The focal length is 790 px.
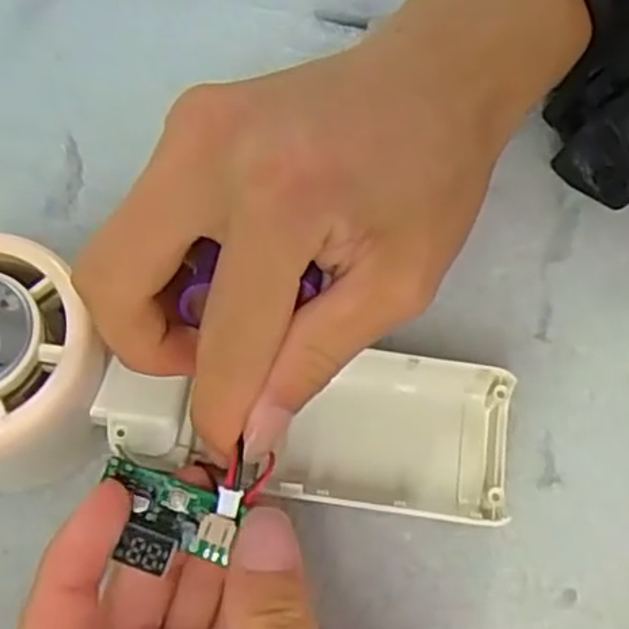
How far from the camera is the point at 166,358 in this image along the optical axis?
19.8 centimetres

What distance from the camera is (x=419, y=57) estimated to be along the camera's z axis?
20.1 centimetres

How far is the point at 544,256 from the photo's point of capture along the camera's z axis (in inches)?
10.11

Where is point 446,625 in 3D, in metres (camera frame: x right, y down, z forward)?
(0.036, 0.083, 0.219)

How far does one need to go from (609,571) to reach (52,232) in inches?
7.80

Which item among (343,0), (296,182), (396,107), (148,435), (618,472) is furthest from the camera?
(343,0)

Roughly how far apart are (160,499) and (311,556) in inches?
2.03

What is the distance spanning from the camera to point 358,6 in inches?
11.61

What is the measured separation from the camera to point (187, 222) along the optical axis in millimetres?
178

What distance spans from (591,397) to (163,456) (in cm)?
12.7

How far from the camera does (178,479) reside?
198mm

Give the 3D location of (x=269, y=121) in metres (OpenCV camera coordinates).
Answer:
(-0.010, -0.043, 0.173)

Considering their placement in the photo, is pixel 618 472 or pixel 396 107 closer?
pixel 396 107

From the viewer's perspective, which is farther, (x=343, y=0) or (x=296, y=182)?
(x=343, y=0)

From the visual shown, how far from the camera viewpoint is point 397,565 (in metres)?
0.23

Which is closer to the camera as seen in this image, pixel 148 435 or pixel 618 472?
pixel 148 435

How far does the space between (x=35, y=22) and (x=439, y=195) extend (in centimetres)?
18.7

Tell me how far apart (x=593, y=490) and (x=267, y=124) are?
143 mm

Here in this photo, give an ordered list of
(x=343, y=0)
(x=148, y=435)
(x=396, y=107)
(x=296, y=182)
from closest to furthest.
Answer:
1. (x=296, y=182)
2. (x=396, y=107)
3. (x=148, y=435)
4. (x=343, y=0)

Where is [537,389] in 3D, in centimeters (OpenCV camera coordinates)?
(6.8, 2.3, 23.9)

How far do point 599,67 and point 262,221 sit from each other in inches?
5.45

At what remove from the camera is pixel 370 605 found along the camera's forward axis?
0.22 meters

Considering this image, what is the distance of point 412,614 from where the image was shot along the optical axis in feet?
0.72
